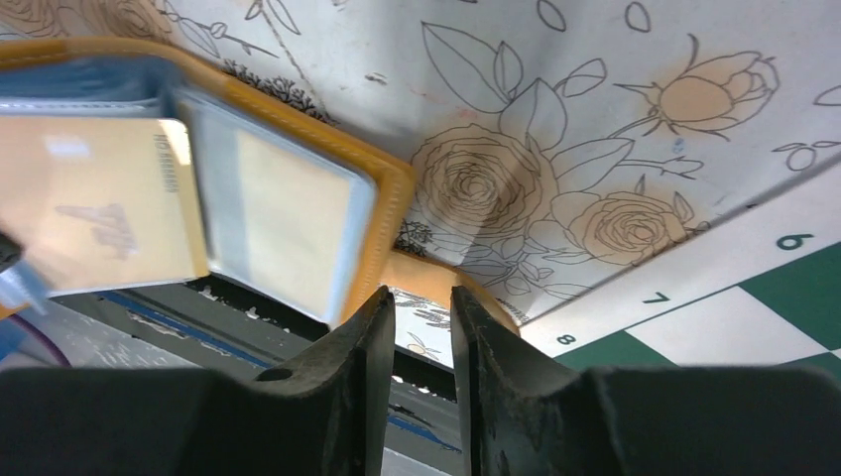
[request] Suppose a fan blew on the chequered board at pixel (766, 322) from the side that faces the centre of the picture. Which way would it get pushed, left or right?
[reply] right
[request] On a centred gripper, which side is a bumper pad against the orange-yellow credit card at pixel (100, 213) least needed, right or left?
[reply] right
[request] After exchanging the two side halves of this picture, would the right half contain the orange-yellow credit card at pixel (100, 213)?
[reply] yes
